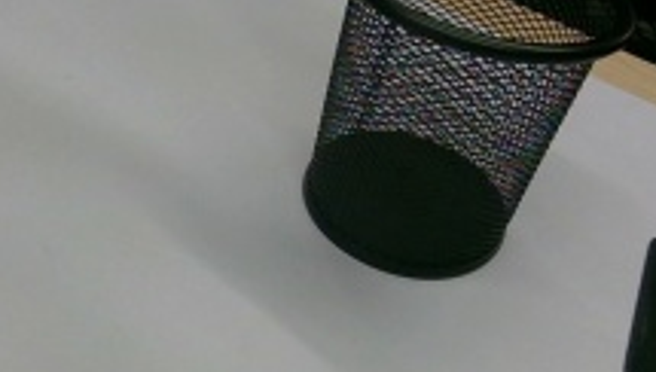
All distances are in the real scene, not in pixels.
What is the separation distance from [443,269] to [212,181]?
0.318 ft

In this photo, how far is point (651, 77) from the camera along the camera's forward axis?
1.457 feet

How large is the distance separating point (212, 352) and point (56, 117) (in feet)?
0.450

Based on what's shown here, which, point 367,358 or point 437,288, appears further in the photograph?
point 437,288

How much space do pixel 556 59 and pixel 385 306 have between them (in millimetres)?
99

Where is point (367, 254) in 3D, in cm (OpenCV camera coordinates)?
(1.4, 2.6, 24.8)

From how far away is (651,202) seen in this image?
0.313 m

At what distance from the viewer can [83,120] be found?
282 millimetres

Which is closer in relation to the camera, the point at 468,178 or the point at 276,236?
the point at 468,178

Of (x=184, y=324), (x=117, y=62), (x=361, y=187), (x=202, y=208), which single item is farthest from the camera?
(x=117, y=62)

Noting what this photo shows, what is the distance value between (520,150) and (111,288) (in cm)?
14.1

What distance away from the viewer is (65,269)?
21.9 centimetres

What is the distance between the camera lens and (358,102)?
220 mm

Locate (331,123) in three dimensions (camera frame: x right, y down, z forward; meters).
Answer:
(0.000, -0.022, 0.240)

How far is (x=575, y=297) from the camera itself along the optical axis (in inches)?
10.18

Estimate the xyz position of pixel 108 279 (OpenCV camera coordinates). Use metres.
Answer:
(-0.076, 0.032, 0.220)

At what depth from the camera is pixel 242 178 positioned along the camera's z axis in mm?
274

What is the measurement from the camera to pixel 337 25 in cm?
38.6

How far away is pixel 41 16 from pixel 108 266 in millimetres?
180

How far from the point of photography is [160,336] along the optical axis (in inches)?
8.15

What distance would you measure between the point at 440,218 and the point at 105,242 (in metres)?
0.119

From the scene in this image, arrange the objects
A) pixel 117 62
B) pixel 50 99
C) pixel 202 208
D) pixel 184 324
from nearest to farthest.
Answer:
1. pixel 184 324
2. pixel 202 208
3. pixel 50 99
4. pixel 117 62

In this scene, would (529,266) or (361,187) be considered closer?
(361,187)
